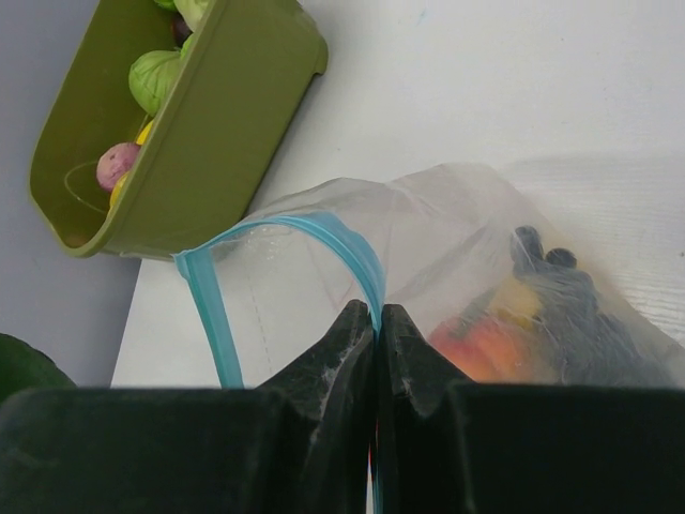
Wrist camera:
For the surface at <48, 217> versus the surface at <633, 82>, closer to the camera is the surface at <633, 82>.
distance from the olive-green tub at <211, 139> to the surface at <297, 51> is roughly 143 mm
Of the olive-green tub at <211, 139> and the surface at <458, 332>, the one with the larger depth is the olive-green tub at <211, 139>.
